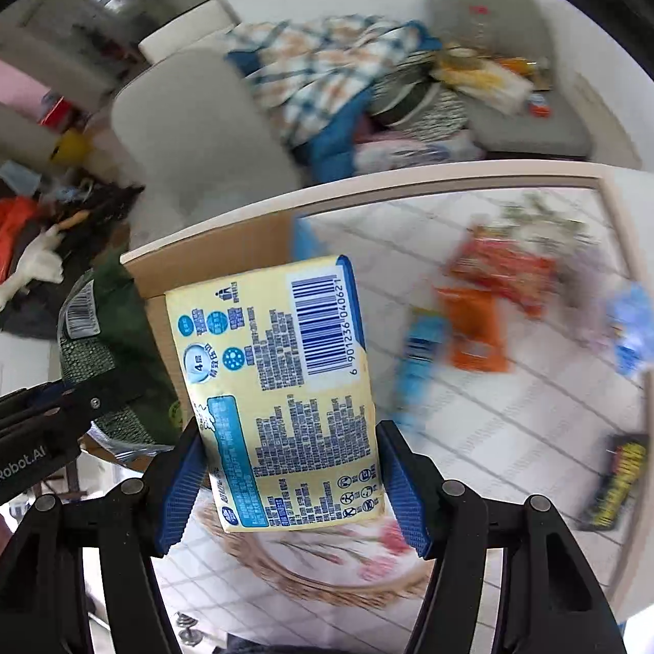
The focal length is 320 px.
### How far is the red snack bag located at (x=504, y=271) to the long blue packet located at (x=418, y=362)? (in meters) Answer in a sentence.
Measured in 3D, the distance from the red snack bag located at (x=504, y=271) to the long blue packet is 0.13 m.

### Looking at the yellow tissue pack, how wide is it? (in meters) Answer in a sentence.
A gripper closing on the yellow tissue pack needs an opening of about 0.06 m.

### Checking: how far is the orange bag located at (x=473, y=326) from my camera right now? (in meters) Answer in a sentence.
From the viewpoint of this photo, the orange bag located at (x=473, y=326) is 0.26 m away.

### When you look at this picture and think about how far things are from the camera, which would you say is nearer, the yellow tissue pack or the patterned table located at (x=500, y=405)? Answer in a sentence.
Between the yellow tissue pack and the patterned table, the lens is nearest to the yellow tissue pack.

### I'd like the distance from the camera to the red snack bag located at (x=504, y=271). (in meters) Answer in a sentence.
The red snack bag located at (x=504, y=271) lies at roughly 0.26 m from the camera.

